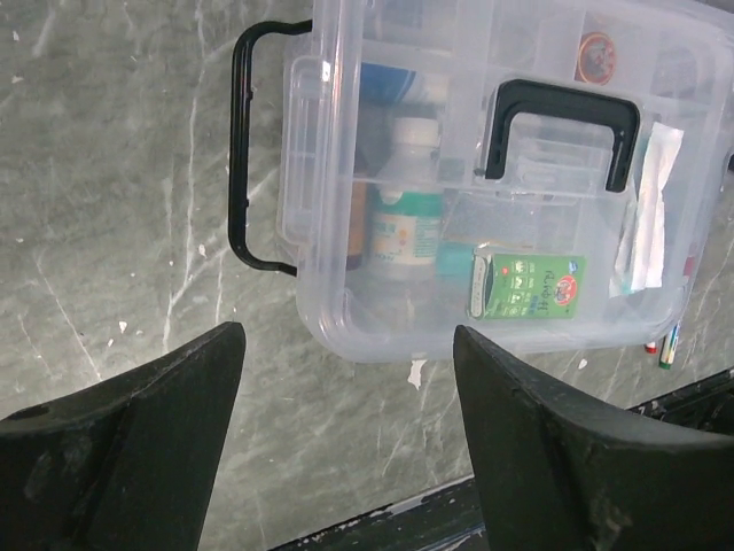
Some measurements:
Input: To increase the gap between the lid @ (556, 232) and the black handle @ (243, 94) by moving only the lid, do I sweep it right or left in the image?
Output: right
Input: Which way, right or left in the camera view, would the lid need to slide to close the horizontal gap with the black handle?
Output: left
